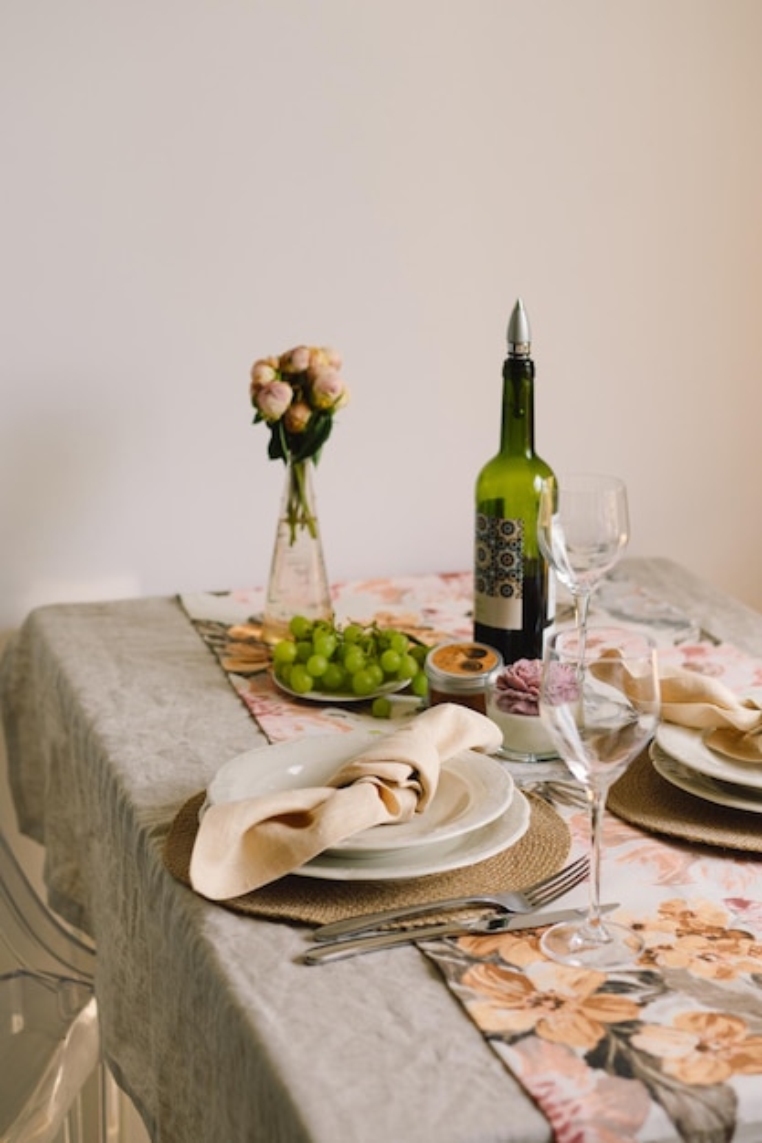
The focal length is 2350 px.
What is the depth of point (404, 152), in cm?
276.2
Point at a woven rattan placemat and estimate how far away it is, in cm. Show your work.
Position in the image: (384, 895)
Edges: (176, 877), (567, 855)
Apparent size = √((567 − 176)² + (877 − 855)²) = 392 px
True size ≈ 31.2 cm
Depth = focal length × true size ÷ apparent size = 2350 × 31.2 ÷ 392 = 187.0 cm
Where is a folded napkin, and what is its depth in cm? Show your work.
Position in the image: (333, 806)
Edges: (190, 879), (490, 722)
Apparent size = √((490 − 190)² + (879 − 722)²) = 339 px
True size ≈ 26.9 cm
Depth = focal length × true size ÷ apparent size = 2350 × 26.9 ÷ 339 = 186.5 cm
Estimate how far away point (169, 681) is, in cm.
238.8
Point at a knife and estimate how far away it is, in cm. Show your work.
Position in the image: (443, 932)
Edges: (300, 957), (618, 906)
Apparent size = √((618 − 300)² + (957 − 906)²) = 322 px
True size ≈ 24.7 cm
Depth = focal length × true size ÷ apparent size = 2350 × 24.7 ÷ 322 = 180.3 cm
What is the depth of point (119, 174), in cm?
264.9
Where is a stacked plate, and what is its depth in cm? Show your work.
Position in the image: (391, 848)
Edges: (216, 775), (523, 833)
Apparent size = √((523 − 216)² + (833 − 775)²) = 312 px
True size ≈ 25.7 cm
Depth = focal length × true size ÷ apparent size = 2350 × 25.7 ÷ 312 = 193.6 cm
